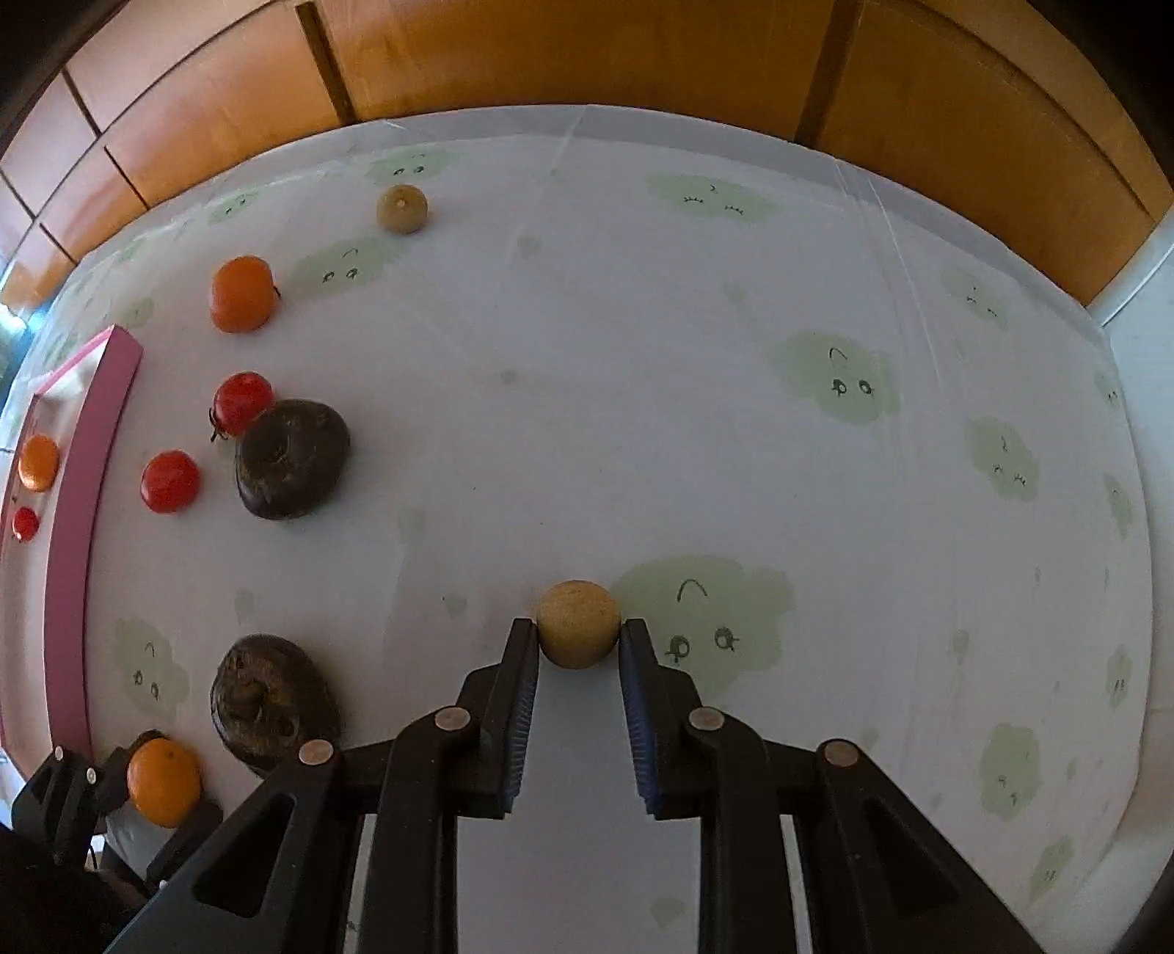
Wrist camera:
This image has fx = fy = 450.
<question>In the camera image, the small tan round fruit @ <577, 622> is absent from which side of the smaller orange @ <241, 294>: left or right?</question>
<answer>Left</answer>
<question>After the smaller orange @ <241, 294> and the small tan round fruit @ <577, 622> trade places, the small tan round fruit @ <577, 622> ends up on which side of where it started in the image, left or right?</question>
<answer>Left</answer>
